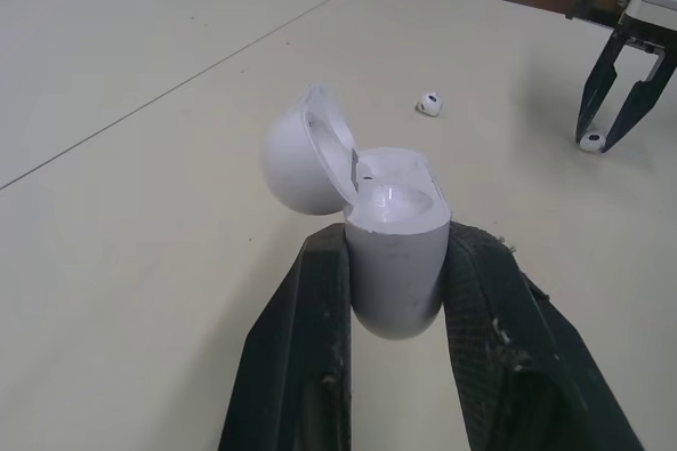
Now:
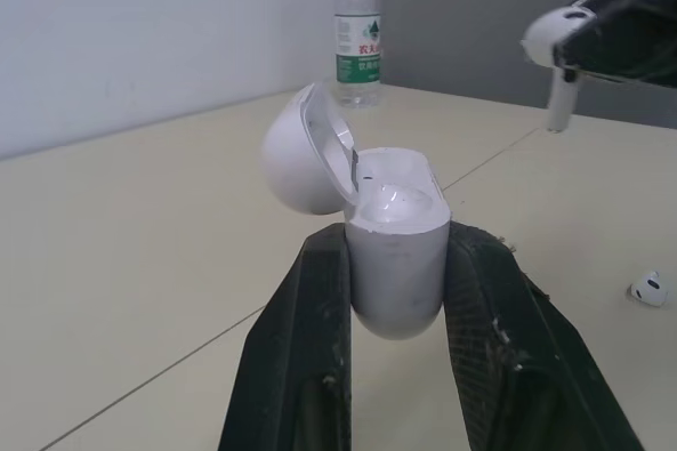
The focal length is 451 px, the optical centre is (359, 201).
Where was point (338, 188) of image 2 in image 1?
moved
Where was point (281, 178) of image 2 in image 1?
moved
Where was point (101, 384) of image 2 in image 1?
out of view
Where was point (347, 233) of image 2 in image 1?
on the gripper
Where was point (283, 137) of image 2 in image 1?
moved
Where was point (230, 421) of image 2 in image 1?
on the gripper
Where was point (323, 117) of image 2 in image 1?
moved
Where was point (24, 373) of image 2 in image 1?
out of view
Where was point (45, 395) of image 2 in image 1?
out of view
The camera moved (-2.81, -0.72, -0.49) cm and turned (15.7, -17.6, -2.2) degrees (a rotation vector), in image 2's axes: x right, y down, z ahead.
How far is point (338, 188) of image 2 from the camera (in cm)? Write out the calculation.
In image 1: it moved, so can't triangulate
Depth by eye ≈ 8.5 cm
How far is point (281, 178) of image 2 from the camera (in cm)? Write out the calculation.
In image 1: it moved, so can't triangulate
Depth by eye ≈ 8.4 cm
